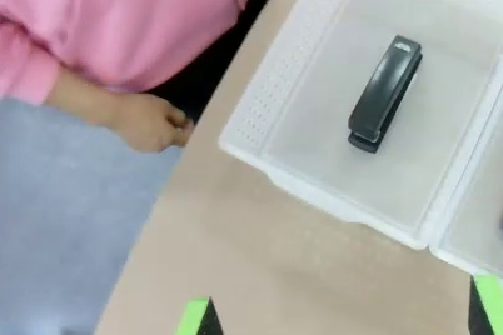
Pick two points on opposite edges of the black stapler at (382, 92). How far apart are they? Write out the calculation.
Physical span ≈ 12.1 cm
Edge pixels: (356, 147), (409, 40)
Span in pixels = √((409 - 356)² + (147 - 40)²) = 119 px
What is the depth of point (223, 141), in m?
0.418
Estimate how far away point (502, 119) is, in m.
0.446
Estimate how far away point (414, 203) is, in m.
0.448
